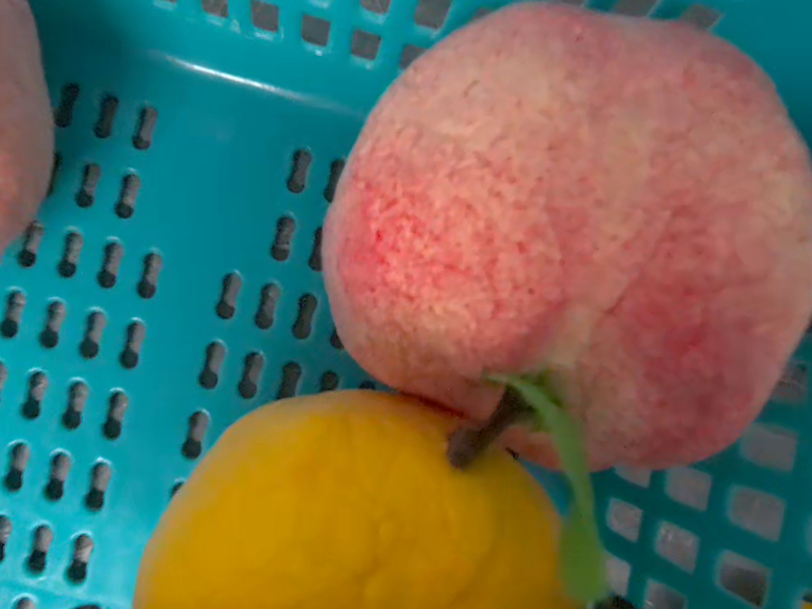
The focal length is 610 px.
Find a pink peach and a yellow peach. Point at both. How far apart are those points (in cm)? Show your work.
Pink peach: at (573, 229), depth ≈ 7.6 cm
Yellow peach: at (356, 586), depth ≈ 7.7 cm
Gap in the image plane ≈ 5.0 cm
Depth gap = 7.7 − 7.6 = 0.1 cm
Total distance = √(gap in the image plane² + depth gap²) = √(5.0² + 0.1²) = 5.0 cm
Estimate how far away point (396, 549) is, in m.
0.078
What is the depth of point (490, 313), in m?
0.080
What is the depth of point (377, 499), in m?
0.081
